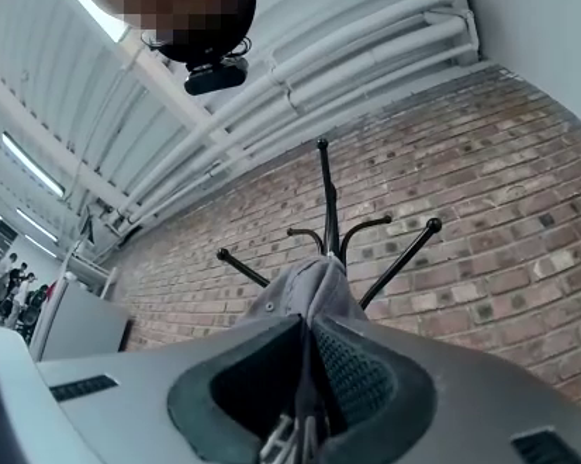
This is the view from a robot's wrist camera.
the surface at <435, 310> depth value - 44.7 cm
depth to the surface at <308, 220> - 87.1 cm
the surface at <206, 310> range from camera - 95.1 cm
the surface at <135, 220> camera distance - 214.9 cm
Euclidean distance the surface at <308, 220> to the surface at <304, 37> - 117.2 cm
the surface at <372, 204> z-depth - 72.6 cm
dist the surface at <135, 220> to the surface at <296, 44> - 236.4 cm
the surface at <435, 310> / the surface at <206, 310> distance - 91.5 cm
